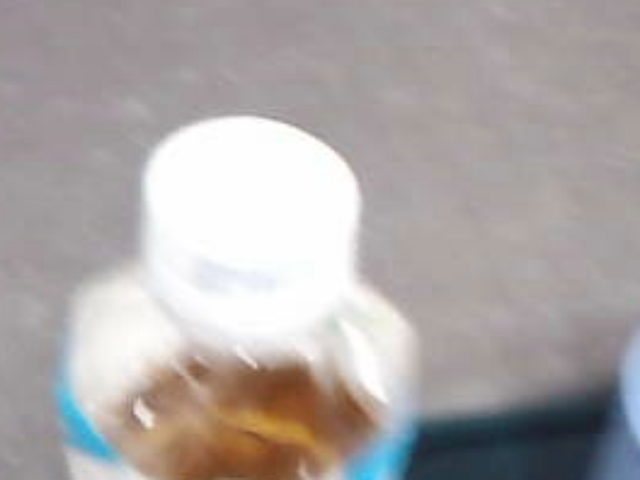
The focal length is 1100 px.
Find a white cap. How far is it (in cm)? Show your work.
Position in the image: (250, 200)
Edge pixels: (246, 341), (254, 118)
Span in the image = √((254 − 246)² + (341 − 118)²) = 223 px
Actual span ≈ 3.4 cm
Distance from the camera = focal length × actual span / span in the image = 1100 × 3.4 / 223 = 16.8 cm
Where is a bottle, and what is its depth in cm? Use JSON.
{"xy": [238, 376], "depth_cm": 17.0}
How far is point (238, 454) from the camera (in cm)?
17.6
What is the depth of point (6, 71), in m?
0.49
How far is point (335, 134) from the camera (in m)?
0.50
